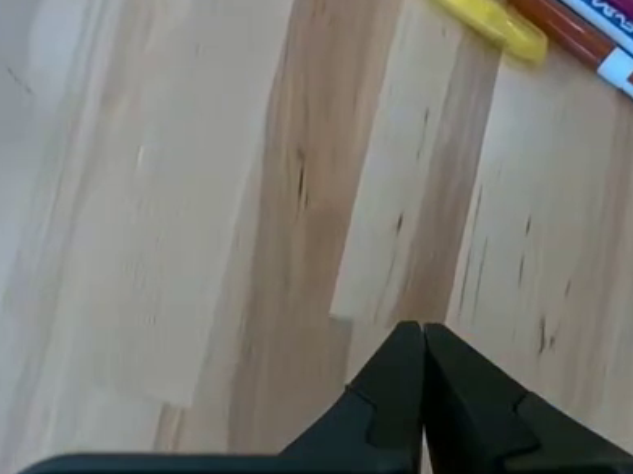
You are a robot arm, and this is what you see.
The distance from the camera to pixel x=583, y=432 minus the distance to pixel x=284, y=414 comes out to -5.5 inches.
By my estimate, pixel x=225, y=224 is 8.5 inches from the camera.
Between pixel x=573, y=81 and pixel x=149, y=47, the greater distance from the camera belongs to pixel x=149, y=47.
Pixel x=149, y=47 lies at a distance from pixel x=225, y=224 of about 3.3 inches.
